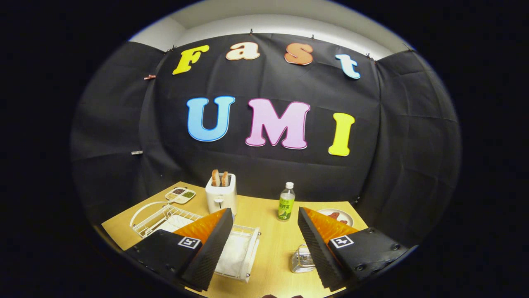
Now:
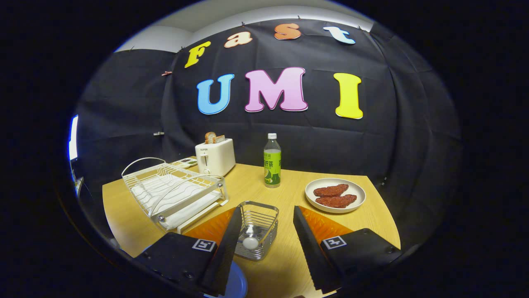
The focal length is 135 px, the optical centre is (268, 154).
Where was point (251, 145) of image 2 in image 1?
[251, 179]
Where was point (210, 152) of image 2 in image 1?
[226, 198]
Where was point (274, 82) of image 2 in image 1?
[279, 116]
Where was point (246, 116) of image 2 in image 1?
[244, 148]
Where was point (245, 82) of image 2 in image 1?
[247, 110]
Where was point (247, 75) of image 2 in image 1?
[250, 103]
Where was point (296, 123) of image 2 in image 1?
[294, 160]
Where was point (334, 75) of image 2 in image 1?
[334, 115]
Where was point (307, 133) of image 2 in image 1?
[302, 168]
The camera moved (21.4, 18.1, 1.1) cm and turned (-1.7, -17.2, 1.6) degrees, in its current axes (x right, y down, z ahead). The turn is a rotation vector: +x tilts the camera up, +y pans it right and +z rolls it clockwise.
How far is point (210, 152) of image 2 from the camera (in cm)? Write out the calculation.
Same point in image 1: (226, 198)
Lens distortion: too large to triangulate
Depth by eye ≈ 48.7 cm
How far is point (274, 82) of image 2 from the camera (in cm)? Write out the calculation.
Same point in image 1: (279, 116)
Lens distortion: too large to triangulate
Depth by eye ≈ 61.5 cm
